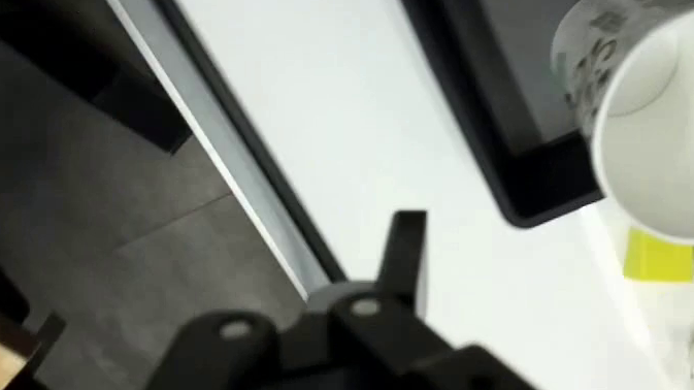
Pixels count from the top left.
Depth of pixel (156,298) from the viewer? About 1.39 metres
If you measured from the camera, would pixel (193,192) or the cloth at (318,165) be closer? No cloth in this image
